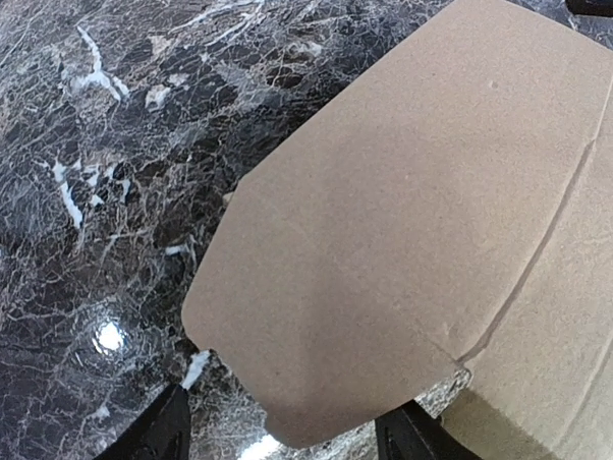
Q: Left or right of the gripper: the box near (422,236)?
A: Relative to the end effector, the box near (422,236) falls on the right.
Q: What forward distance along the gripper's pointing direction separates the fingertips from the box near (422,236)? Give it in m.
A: The gripper's remaining advance to be level with the box near (422,236) is 0.023 meters.
